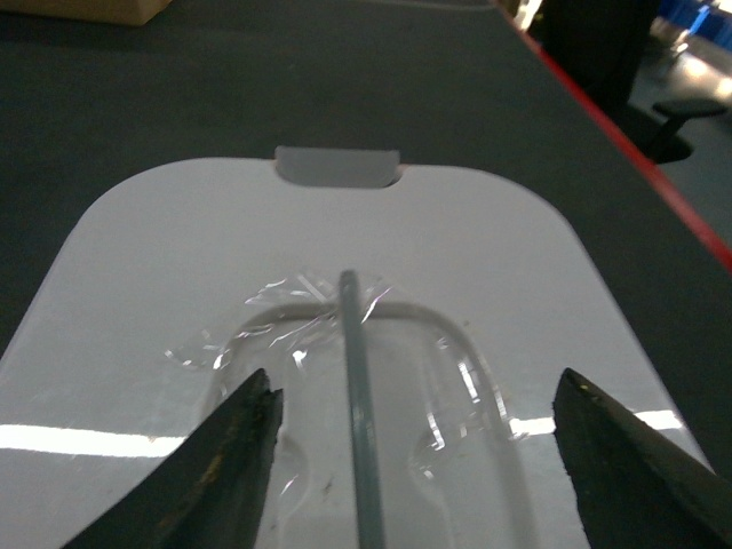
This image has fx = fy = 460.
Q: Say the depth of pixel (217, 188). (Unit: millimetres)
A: 220
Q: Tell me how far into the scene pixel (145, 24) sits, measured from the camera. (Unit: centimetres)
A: 82.0
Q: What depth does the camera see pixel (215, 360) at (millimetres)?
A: 190
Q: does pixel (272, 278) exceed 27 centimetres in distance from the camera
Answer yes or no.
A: no
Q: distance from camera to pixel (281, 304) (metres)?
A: 0.174
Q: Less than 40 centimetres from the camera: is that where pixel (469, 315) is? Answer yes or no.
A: yes
